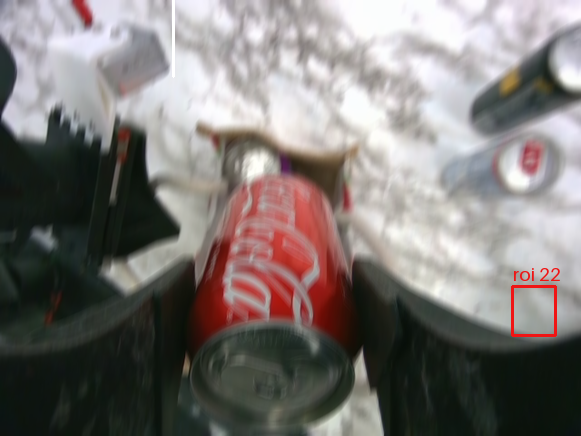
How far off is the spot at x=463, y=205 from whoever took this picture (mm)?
approximately 420 mm
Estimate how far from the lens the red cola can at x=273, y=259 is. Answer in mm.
approximately 122 mm
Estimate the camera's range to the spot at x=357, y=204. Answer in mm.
approximately 429 mm
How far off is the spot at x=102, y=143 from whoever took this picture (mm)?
approximately 213 mm
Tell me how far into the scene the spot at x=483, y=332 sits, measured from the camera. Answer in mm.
approximately 72 mm
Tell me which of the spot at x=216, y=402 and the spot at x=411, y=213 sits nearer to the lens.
the spot at x=216, y=402
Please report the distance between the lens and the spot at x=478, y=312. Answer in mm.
approximately 421 mm
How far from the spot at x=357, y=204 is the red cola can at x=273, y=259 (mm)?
approximately 320 mm
